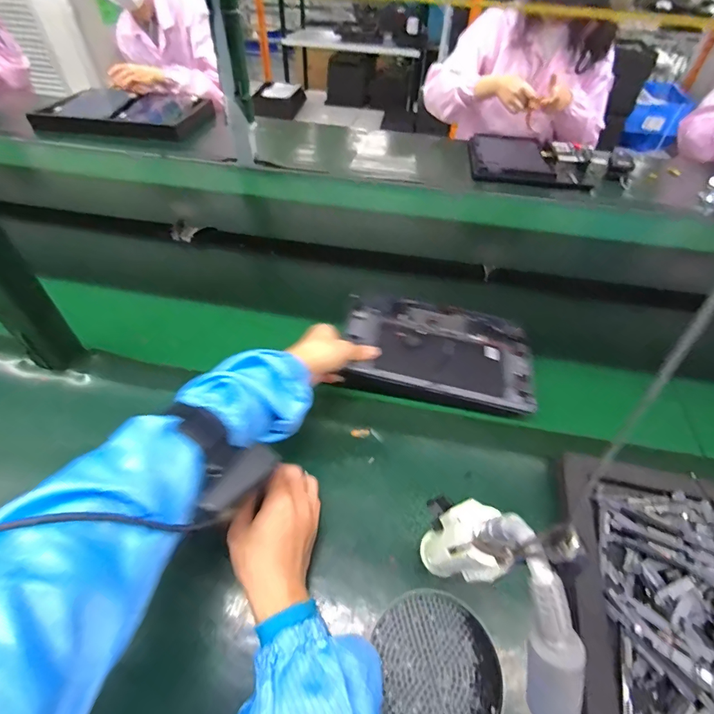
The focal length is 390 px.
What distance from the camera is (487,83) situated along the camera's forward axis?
106.3 centimetres

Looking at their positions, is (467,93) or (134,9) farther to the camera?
(134,9)

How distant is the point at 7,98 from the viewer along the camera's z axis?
1.329m

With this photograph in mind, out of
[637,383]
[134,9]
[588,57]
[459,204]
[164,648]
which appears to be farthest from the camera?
[134,9]

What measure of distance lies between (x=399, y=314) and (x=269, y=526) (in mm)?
336

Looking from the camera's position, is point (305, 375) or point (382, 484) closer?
point (305, 375)

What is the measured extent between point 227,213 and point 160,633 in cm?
128.0

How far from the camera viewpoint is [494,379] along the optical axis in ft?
1.716

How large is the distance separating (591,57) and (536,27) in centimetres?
18.3

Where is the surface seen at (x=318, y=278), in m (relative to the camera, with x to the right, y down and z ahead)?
(-0.077, -0.155, 0.773)

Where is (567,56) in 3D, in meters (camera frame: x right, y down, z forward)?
(0.594, -0.851, 1.088)

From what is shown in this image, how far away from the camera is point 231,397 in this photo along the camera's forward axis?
36.1cm

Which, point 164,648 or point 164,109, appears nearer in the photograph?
point 164,648

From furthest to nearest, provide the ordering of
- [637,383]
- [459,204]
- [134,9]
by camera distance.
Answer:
[134,9], [459,204], [637,383]

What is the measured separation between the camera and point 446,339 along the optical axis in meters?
0.553

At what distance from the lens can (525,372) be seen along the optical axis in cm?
52.9

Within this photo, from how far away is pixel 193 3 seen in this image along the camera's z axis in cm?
122.5

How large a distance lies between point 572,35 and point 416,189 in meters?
0.648

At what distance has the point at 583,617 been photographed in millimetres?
353

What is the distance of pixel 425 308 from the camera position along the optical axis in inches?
23.51

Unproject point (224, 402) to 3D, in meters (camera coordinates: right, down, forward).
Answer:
(-0.119, 0.041, 0.357)

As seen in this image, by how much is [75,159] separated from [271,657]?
1.335 meters

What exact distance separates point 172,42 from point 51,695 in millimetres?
1672
